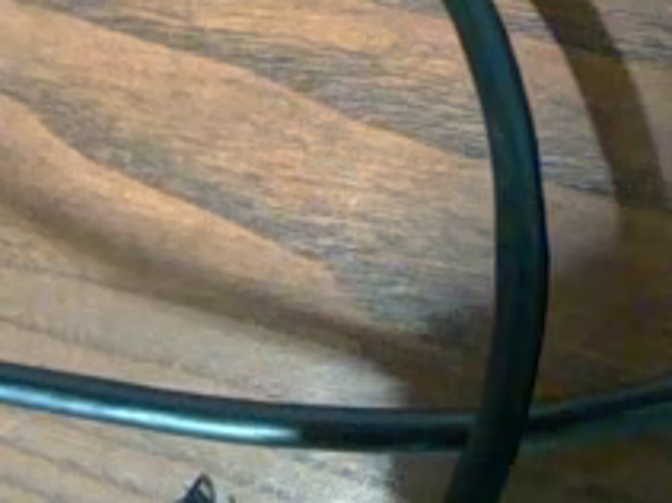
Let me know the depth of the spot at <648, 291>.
Approximately 3.9 in.
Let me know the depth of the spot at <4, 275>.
Approximately 5.9 in.
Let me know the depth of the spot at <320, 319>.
Approximately 4.8 in.
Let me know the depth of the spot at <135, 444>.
Approximately 5.4 in.
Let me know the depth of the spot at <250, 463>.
Approximately 5.0 in.
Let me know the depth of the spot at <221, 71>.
Approximately 5.0 in.
